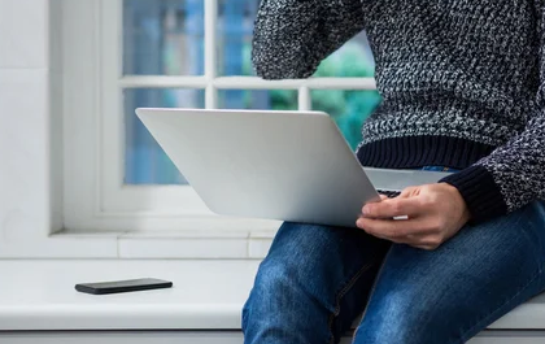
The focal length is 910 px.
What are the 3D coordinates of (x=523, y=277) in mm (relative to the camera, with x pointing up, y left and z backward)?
(-149, -355, -1278)

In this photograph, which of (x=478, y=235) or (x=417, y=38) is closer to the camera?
(x=478, y=235)

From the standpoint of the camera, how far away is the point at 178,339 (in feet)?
4.60

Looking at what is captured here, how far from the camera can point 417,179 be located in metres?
1.36

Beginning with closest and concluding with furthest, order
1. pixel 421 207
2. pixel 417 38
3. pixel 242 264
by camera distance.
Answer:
1. pixel 421 207
2. pixel 417 38
3. pixel 242 264

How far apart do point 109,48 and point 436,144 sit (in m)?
0.93

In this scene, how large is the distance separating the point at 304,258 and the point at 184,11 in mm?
978

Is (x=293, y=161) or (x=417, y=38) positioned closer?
(x=293, y=161)

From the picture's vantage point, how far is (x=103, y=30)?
2064mm

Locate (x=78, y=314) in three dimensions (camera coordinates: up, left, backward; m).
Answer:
(-0.22, 0.29, -1.39)

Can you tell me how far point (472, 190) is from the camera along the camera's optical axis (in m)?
1.25

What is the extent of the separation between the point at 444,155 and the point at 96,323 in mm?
590

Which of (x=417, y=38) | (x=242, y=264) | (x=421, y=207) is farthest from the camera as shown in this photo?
(x=242, y=264)

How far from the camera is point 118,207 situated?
2098mm

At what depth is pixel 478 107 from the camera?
4.65 feet

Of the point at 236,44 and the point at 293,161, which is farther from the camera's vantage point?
the point at 236,44

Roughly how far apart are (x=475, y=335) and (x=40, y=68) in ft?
3.60

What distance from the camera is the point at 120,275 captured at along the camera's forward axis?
1.73 m

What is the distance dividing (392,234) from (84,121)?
1042mm

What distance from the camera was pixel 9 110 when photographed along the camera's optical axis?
1.95 metres

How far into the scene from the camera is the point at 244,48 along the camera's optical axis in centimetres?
213

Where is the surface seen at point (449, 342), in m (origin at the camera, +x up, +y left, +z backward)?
(-0.22, -0.23, -1.19)

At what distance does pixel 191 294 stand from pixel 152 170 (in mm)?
687
